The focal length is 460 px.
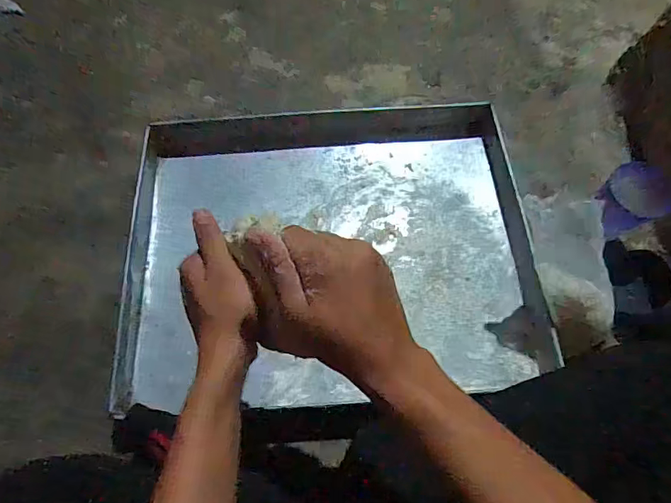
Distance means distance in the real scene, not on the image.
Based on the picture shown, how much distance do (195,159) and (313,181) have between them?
178mm

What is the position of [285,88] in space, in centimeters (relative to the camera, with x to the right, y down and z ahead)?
(-8.3, -27.2, 77.6)

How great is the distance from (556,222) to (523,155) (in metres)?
0.24

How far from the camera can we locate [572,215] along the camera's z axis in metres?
0.48

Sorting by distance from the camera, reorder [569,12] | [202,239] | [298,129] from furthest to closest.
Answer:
[569,12] → [298,129] → [202,239]

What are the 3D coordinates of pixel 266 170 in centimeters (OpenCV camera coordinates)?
(-10.4, -12.3, 70.2)

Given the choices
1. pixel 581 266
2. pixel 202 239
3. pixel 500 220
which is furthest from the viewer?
pixel 500 220

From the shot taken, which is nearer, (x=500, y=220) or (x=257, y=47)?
(x=500, y=220)

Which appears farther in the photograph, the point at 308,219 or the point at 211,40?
the point at 211,40

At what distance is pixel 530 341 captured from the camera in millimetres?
583

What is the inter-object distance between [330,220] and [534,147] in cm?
33.6

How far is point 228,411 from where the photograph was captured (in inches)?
13.94

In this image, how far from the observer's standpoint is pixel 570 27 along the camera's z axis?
0.80 meters

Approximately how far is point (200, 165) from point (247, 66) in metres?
0.23

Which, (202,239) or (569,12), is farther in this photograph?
(569,12)

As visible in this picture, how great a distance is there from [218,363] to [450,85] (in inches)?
23.46

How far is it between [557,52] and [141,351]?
2.583 feet

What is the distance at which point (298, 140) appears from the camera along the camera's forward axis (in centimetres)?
72.6

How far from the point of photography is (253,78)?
2.610ft

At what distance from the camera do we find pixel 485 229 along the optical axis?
651 millimetres

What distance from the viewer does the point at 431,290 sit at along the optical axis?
616mm

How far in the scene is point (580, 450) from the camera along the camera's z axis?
0.53 metres

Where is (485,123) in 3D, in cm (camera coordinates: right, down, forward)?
(22.7, -19.4, 70.4)
